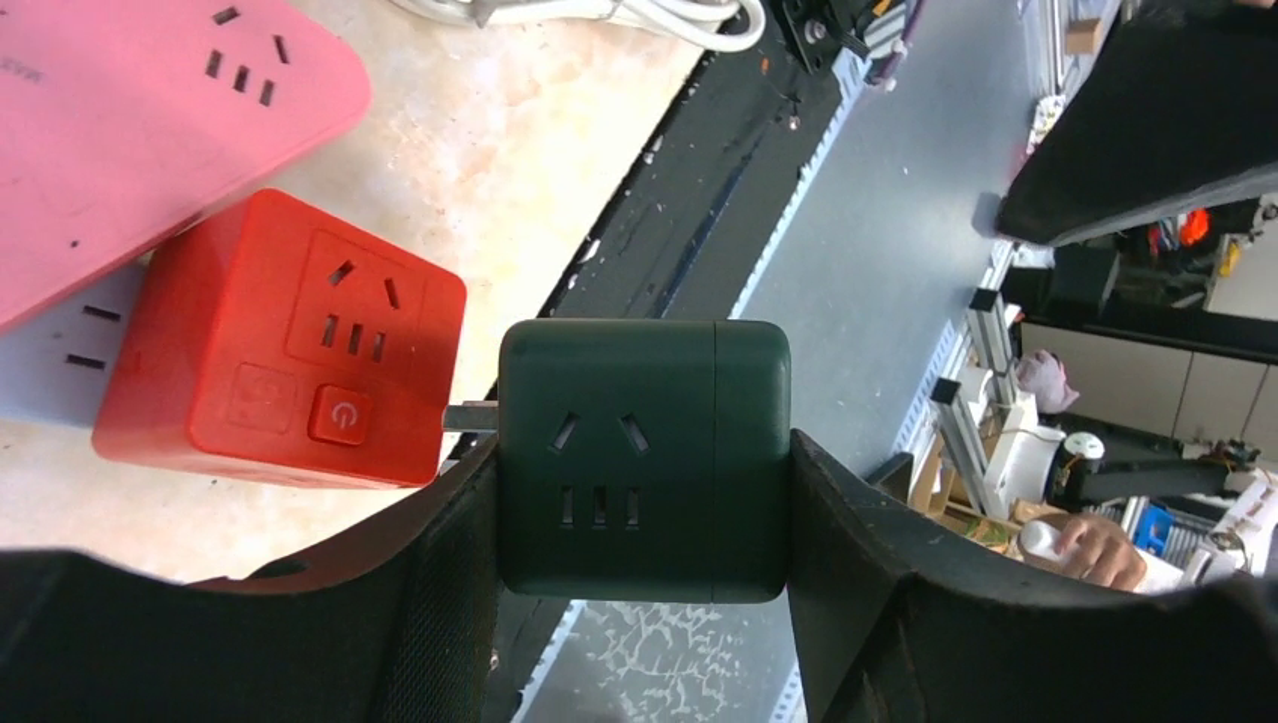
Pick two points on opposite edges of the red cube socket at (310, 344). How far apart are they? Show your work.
Physical size ≈ 7.9 cm
Endpoints: (131, 314), (453, 368)
Apparent size = √((453 - 131)² + (368 - 314)²) = 326 px
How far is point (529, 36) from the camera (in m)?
0.27
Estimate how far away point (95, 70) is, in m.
0.14
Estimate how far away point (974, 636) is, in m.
0.06
